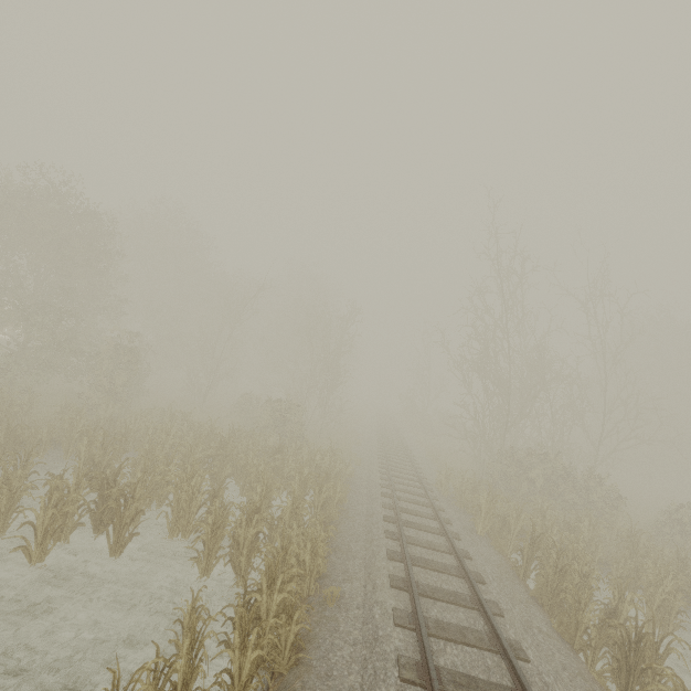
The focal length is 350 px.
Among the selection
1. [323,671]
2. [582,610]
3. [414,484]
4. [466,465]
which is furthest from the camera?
[466,465]

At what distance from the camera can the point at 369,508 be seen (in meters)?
12.7

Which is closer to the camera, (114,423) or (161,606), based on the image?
(161,606)

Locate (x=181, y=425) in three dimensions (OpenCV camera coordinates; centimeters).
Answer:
(-742, 366, 1600)

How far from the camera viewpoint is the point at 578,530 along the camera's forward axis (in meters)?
13.8

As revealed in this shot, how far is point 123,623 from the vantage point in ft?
21.5

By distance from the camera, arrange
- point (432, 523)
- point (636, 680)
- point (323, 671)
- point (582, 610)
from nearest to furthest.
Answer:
1. point (323, 671)
2. point (636, 680)
3. point (582, 610)
4. point (432, 523)

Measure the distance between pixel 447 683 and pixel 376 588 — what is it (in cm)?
242

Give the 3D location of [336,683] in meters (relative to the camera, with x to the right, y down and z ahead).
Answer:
(-0.14, 5.10, 5.33)

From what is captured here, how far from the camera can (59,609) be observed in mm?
6529

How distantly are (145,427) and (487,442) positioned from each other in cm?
1750

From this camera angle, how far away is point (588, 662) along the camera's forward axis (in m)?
7.69

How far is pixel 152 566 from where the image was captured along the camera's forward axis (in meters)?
8.22

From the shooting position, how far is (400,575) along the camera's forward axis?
27.7 ft

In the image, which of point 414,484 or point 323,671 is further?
point 414,484

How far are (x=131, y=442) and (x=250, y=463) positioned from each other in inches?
237

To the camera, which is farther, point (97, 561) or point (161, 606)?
point (97, 561)

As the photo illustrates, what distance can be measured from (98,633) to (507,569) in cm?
1010

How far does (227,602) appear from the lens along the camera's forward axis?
763 centimetres

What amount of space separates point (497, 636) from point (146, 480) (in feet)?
28.8
